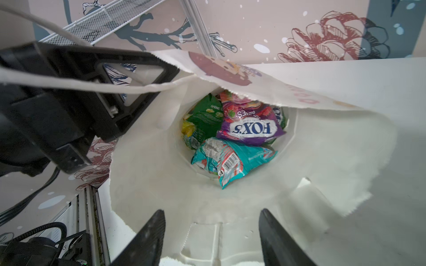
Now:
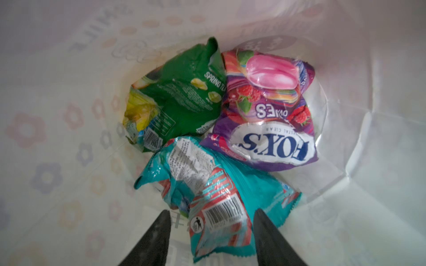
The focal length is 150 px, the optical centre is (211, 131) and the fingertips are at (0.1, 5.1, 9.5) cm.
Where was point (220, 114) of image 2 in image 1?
[222, 121]
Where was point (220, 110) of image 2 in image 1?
[222, 119]
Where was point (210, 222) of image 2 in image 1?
[226, 169]
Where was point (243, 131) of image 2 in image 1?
[233, 125]
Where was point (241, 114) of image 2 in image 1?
[230, 118]
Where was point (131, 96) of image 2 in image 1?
[183, 123]
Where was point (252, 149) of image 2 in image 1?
[238, 132]
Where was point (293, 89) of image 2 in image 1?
[255, 100]
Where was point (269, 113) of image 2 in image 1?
[243, 114]
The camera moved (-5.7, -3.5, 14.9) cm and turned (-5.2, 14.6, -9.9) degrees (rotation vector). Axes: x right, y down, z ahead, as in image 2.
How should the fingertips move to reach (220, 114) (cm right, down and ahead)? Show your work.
Match in image 1: (222, 121)
Lens distortion: small
With the camera's turn undone = (222, 121) rotated by (5.2, -14.6, 9.9) degrees = (186, 106)
Parallax in x = 186 - 220 = -34 px
Pixels from centre = 186 - 211 = -25 px
Depth = (focal length × move right - pixels from centre × move ahead) / parallax = (150 × (-5.7) - (-25) × 14.9) / (-34) = (-855 - (-372.5)) / (-34) = -482.5 / (-34) = 14.2 cm
Right of the camera = (x - centre x) × depth / focal length = (220 - 211) × 14.2 / 150 = 0.9 cm
Down from the camera = (y - centre y) × depth / focal length = (114 - 131) × 14.2 / 150 = -1.6 cm
From the fingertips = (right, down, depth) - fingertips = (0.9, -1.6, 14.2) - (0.1, 5.1, 9.5) = (0.8, -6.7, 4.7) cm
Would the fingertips close on that exact spot? no
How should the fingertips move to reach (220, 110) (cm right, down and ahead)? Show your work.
Match in image 1: (222, 119)
Lens distortion: small
With the camera's turn undone = (222, 119) rotated by (5.2, -14.6, 9.9) degrees = (187, 104)
Parallax in x = 187 - 220 = -33 px
Pixels from centre = 187 - 211 = -24 px
Depth = (focal length × move right - pixels from centre × move ahead) / parallax = (150 × (-5.7) - (-24) × 14.9) / (-33) = (-855 - (-357.6)) / (-33) = -497.4 / (-33) = 15.1 cm
Right of the camera = (x - centre x) × depth / focal length = (220 - 211) × 15.1 / 150 = 0.9 cm
Down from the camera = (y - centre y) × depth / focal length = (110 - 131) × 15.1 / 150 = -2.1 cm
From the fingertips = (right, down, depth) - fingertips = (0.9, -2.1, 15.1) - (0.1, 5.1, 9.5) = (0.8, -7.2, 5.6) cm
Would the fingertips close on that exact spot? no
